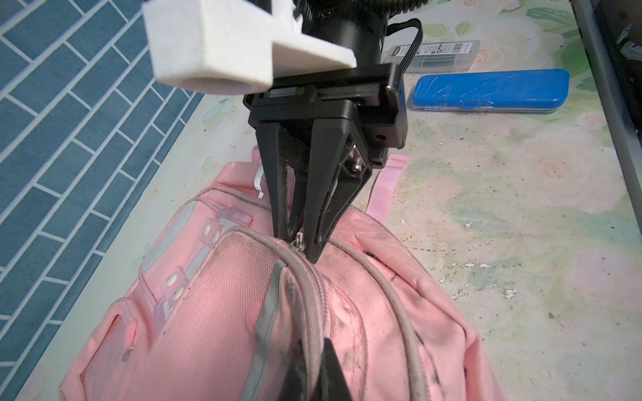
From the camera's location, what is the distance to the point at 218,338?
0.131 m

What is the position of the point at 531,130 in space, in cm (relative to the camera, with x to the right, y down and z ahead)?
(25.1, -9.5, 25.6)

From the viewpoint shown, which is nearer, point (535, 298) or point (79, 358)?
point (535, 298)

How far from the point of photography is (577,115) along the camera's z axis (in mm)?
245

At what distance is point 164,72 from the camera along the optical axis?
0.232 feet

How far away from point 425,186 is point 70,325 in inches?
23.59

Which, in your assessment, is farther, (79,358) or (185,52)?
(79,358)

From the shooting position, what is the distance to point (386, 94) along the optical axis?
0.357 ft

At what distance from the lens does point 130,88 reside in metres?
0.477

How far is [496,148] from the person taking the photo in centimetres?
26.0

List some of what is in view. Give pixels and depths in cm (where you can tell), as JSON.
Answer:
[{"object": "clear labelled box", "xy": [438, 56]}, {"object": "blue pencil case", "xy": [486, 88], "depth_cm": 28.1}]

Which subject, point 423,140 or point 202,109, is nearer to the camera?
point 423,140

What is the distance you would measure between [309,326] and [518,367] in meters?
0.203

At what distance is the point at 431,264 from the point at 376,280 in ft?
0.473

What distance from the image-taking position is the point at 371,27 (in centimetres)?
13.7

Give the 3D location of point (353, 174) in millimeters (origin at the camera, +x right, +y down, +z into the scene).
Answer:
(29, -28, 154)

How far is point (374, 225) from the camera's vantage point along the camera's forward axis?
0.178 metres

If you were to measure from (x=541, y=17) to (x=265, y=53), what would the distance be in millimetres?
478
